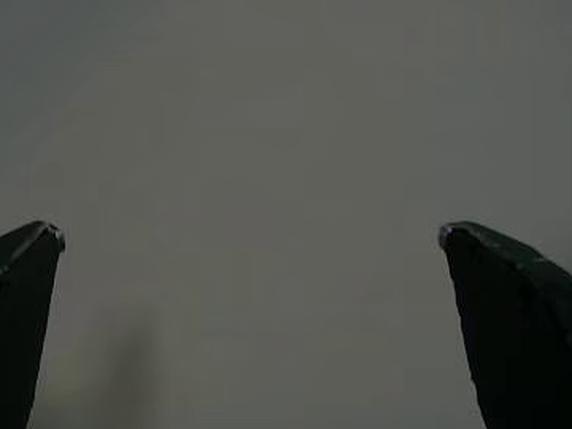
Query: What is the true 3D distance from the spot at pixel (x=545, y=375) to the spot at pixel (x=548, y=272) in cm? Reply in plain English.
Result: Straight line: 1.3 cm.
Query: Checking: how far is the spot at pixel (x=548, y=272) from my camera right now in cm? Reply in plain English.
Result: Somewhere near 8.9 cm.
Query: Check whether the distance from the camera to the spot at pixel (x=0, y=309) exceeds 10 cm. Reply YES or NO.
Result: NO
